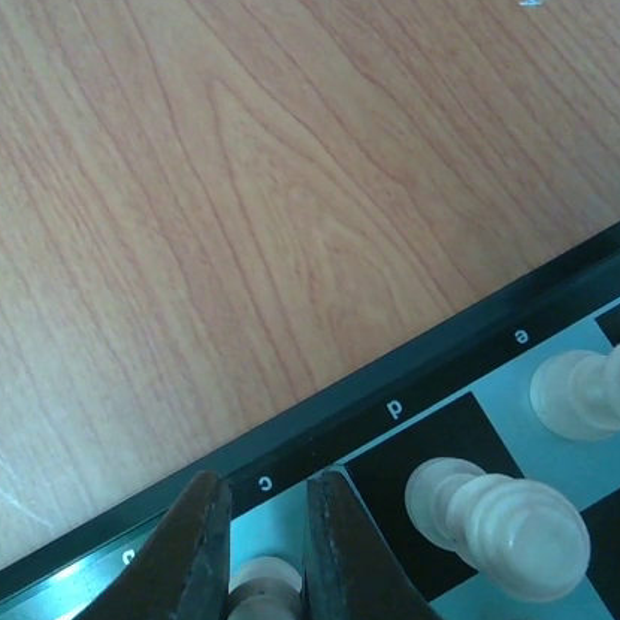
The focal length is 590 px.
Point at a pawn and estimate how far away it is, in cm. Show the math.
Position in the image: (514, 529)
Edges: (471, 565), (527, 480)
Apparent size = √((527 − 471)² + (565 − 480)²) = 102 px
True size ≈ 1.4 cm
Distance from the camera = focal length × true size / apparent size = 590 × 1.4 / 102 = 8.1 cm
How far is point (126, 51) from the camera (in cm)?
16.4
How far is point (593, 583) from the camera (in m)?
0.116
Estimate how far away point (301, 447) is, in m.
0.124
